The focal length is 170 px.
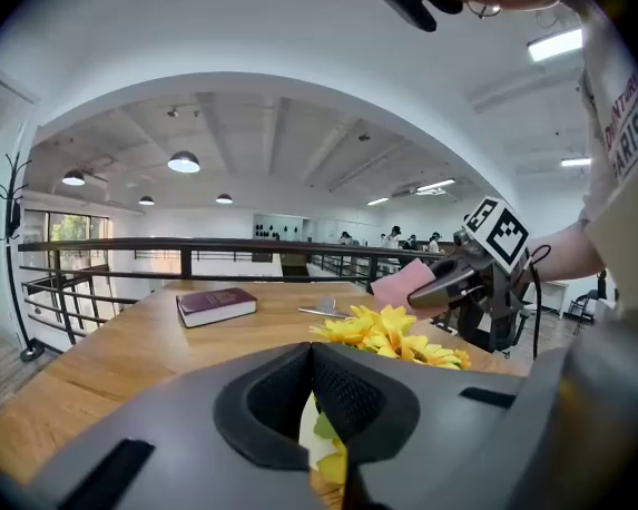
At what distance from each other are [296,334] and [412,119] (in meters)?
1.804

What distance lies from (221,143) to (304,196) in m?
3.080

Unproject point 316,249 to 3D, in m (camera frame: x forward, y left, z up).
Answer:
(1.025, 0.014, 0.031)

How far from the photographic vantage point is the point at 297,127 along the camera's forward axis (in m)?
3.054

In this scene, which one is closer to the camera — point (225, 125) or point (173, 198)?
point (225, 125)

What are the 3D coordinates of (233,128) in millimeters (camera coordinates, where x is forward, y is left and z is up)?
(2886, 1809, 2752)

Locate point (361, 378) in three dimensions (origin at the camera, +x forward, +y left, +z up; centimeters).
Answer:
(6.2, -1.9, -5.3)

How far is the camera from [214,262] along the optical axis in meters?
5.109

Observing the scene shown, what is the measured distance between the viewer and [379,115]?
3.638 ft

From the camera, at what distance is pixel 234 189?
16.151 ft

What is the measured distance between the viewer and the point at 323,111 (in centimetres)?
256.9

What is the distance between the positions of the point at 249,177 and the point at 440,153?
5280 mm

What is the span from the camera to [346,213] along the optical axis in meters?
5.905

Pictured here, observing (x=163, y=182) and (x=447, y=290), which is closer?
(x=447, y=290)

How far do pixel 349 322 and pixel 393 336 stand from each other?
0.050 metres

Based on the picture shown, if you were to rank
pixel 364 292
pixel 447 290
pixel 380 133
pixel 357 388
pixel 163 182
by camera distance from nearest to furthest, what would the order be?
pixel 357 388, pixel 447 290, pixel 364 292, pixel 380 133, pixel 163 182

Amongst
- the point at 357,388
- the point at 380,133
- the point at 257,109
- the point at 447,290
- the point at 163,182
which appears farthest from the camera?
the point at 163,182

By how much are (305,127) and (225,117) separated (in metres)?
1.639

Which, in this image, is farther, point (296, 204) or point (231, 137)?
point (296, 204)

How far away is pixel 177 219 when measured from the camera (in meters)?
4.425

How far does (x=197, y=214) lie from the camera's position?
470.1 centimetres

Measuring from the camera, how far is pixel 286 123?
2914 mm

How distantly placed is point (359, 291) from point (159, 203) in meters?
6.529
